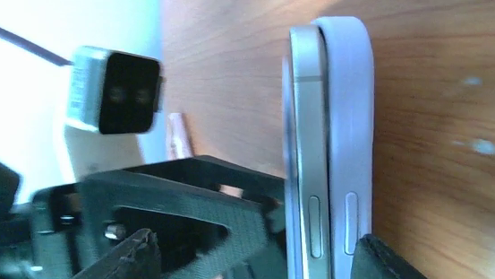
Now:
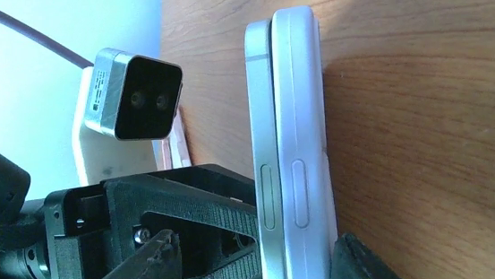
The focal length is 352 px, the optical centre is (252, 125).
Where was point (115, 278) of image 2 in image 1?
on the gripper
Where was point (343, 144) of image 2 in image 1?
hidden
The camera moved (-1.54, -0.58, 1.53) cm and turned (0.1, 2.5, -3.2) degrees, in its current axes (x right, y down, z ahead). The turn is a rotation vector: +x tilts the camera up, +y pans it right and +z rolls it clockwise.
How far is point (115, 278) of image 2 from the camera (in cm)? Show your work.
Match in image 1: it moves with the camera, so can't triangulate
Depth by eye ~ 6.5 cm
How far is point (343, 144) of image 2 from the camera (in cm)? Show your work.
Match in image 1: hidden, so can't triangulate
Depth by eye ~ 15.5 cm
